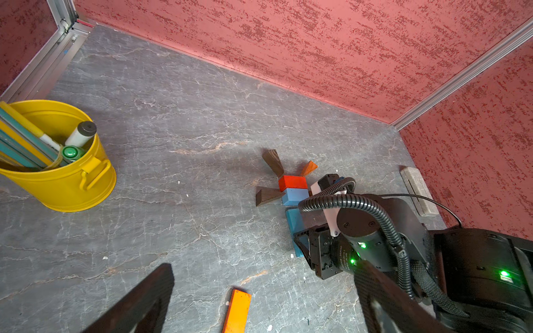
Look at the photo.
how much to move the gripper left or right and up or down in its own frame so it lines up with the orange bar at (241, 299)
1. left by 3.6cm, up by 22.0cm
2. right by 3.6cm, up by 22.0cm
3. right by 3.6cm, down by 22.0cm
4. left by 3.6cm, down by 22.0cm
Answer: 4
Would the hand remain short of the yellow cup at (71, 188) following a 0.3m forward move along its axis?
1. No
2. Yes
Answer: 1
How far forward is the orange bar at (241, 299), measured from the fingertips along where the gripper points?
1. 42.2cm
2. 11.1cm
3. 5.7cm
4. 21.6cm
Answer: 2
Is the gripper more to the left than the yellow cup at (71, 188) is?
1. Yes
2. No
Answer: 2
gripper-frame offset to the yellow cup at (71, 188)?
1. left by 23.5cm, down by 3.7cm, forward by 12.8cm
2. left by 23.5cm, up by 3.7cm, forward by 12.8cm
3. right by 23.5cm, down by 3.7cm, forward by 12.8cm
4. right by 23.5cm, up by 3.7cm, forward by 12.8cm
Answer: 1
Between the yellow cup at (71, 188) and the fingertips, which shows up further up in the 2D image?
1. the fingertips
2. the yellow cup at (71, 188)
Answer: 2
